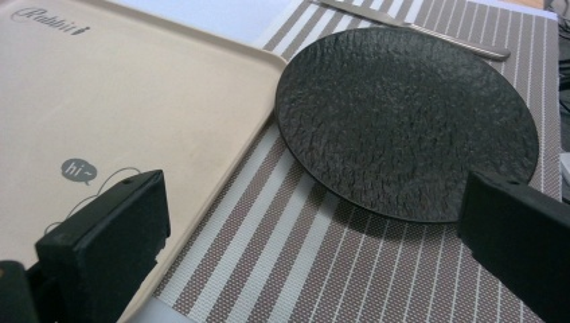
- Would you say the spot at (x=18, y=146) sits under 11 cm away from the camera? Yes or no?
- no
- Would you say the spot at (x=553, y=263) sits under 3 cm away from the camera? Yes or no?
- no
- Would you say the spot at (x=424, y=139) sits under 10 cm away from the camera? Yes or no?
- no
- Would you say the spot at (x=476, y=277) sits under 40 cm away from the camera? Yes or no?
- yes
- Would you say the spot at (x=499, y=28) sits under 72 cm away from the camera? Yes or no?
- yes
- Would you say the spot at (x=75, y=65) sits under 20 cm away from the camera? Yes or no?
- no
